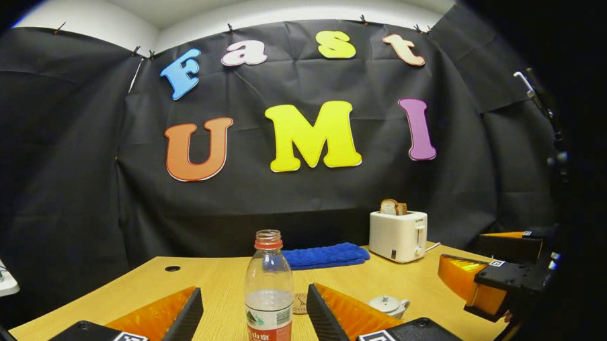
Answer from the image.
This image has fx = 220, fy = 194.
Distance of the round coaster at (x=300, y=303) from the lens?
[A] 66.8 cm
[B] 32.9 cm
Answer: B
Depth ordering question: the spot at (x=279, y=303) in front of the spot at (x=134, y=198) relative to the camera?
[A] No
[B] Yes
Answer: B
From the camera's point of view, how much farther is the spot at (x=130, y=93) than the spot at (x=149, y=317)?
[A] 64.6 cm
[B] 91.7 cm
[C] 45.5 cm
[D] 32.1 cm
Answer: A
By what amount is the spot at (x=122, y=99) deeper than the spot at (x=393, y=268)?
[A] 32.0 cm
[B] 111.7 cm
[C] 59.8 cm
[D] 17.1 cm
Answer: D
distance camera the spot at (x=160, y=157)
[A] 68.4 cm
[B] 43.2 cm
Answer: A
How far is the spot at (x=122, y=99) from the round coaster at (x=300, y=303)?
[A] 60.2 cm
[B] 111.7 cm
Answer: B
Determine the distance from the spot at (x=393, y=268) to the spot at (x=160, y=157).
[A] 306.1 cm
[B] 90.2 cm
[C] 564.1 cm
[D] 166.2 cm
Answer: B
